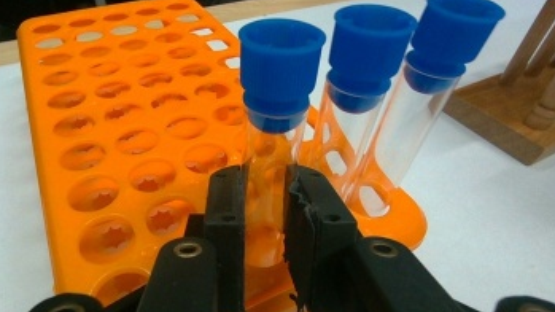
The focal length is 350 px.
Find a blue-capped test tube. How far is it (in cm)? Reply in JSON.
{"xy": [374, 27], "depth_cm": 7.3}
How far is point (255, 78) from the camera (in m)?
0.058
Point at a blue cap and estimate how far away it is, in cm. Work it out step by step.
Pixel: (282, 42)
Edges: (282, 19), (282, 131)
Size in the image = 131 - 19 = 112 px
Physical size ≈ 1.9 cm
Depth = focal length × physical size / size in the image = 350 × 1.9 / 112 = 5.9 cm
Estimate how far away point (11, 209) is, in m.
0.184
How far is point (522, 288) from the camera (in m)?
0.155
